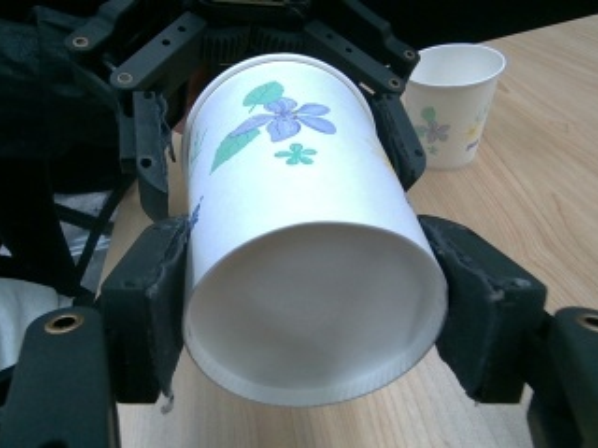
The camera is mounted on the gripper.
What's the range from the camera to the point at column 178, row 70?
A: 4.1 inches
B: 6.2 inches
C: 9.4 inches
B
What's the range from the camera to the cup seen at column 305, row 232?
A: 2.7 inches
B: 1.8 inches
A
What's the range from the camera to the point at column 563, row 70?
A: 8.7 inches
B: 34.4 inches
C: 17.3 inches
C
What's the range from the camera to the point at column 550, row 406?
A: 2.7 inches
B: 1.8 inches
A
What's the range from the camera to the point at column 483, row 366?
A: 2.9 inches
B: 5.6 inches
A
What's the range from the camera to the point at column 64, row 280?
A: 16.7 inches
B: 9.2 inches
C: 30.1 inches
A
